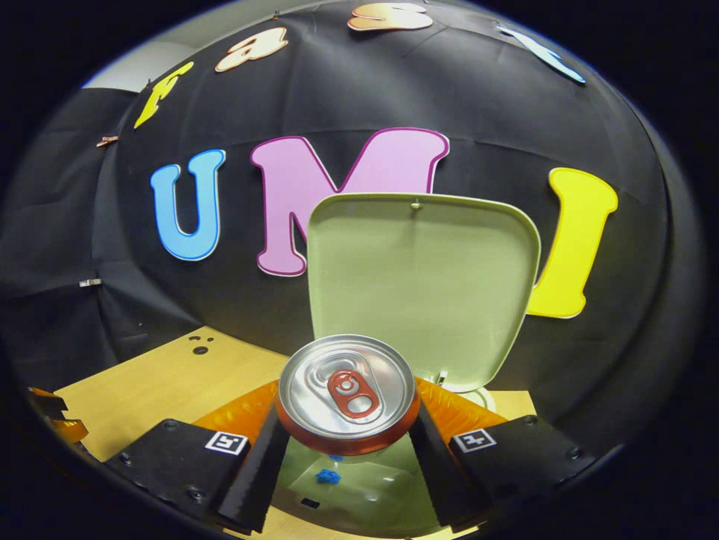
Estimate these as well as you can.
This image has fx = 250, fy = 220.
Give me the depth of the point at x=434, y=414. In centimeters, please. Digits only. 9.0
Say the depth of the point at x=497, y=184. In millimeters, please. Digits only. 295
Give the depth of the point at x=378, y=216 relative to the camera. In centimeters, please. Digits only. 17.8
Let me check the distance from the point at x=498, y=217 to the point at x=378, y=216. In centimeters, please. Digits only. 8.9
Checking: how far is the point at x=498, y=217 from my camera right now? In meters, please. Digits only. 0.143
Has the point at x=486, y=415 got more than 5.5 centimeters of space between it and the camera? yes
